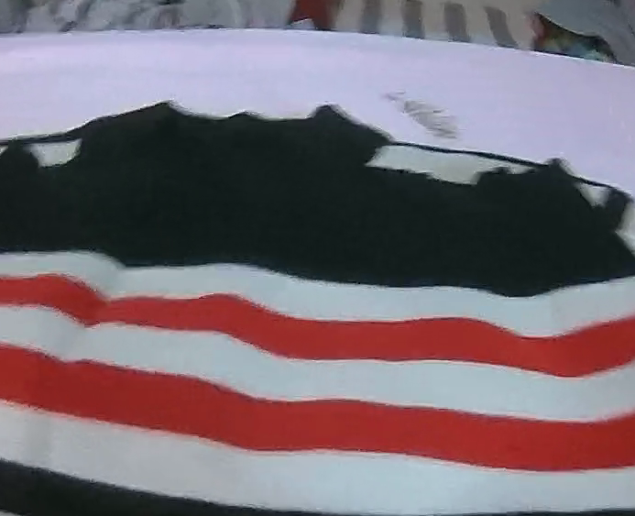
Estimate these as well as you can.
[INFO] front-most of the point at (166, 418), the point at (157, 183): the point at (166, 418)
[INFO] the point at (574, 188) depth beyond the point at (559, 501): 128 mm
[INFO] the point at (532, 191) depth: 295 mm
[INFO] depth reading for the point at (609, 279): 237 mm
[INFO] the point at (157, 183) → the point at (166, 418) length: 155 mm
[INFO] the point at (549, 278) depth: 242 mm
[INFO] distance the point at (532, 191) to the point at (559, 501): 165 mm
